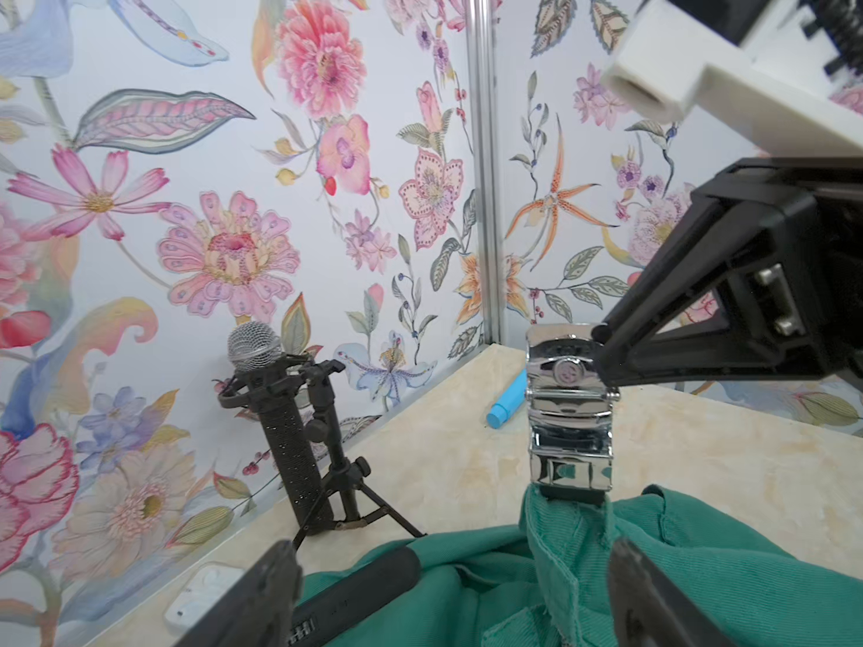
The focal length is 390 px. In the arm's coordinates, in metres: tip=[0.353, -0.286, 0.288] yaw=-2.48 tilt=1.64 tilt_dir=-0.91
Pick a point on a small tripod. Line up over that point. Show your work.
Small tripod: at (345, 474)
Going straight down, the gripper lands: below the image
Offset right in the image ≈ -0.132 m
Offset up in the image ≈ 0.256 m
Image right, in the arm's axes = (cos(yaw), sin(yaw)) = (cos(-2.48), sin(-2.48)) = (-0.789, -0.614)
Image up, in the arm's axes = (-sin(yaw), cos(yaw)) = (0.614, -0.789)
Move = offset right × image right + offset up × image up = -0.132 × (-0.789, -0.614) + 0.256 × (0.614, -0.789) = (0.261, -0.121) m
New position = tip + move = (0.353, -0.286) + (0.261, -0.121) = (0.614, -0.407) m
Length of the move = √(0.261² + (-0.121)²) = 0.288 m
Lined up before the move (within 0.02 m)? 0.288 ≥ 0.02, so no
